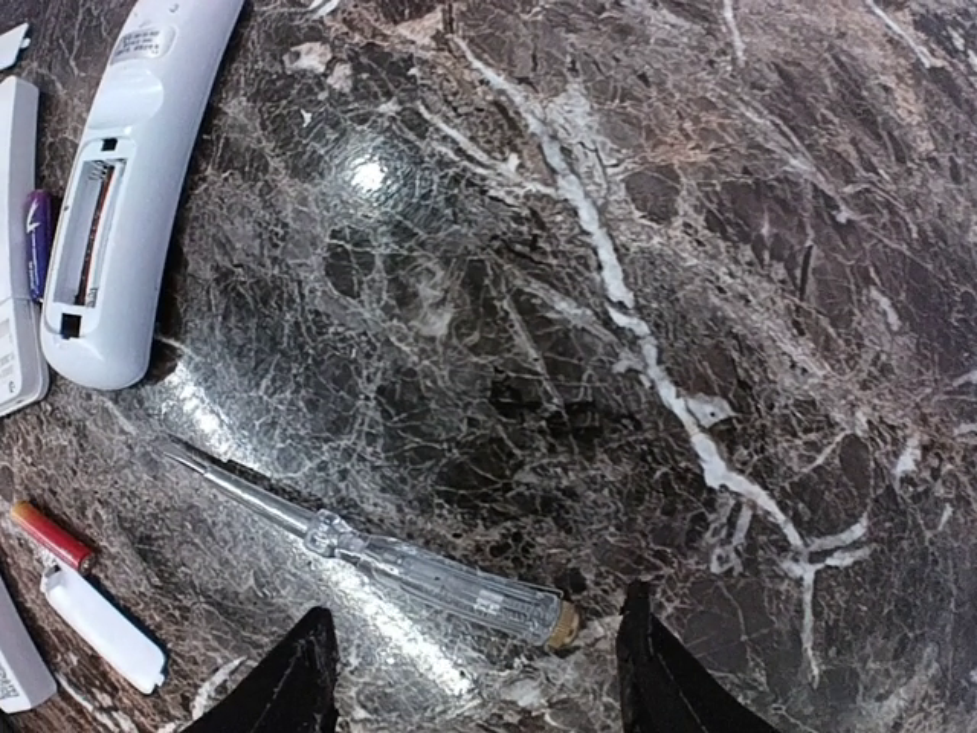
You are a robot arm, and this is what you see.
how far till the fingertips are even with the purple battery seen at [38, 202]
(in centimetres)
8.9
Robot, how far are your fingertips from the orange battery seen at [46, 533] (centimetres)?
16.0
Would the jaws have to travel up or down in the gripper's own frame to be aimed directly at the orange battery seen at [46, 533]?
down
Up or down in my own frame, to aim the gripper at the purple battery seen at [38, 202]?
up
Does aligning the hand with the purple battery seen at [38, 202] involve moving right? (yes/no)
no
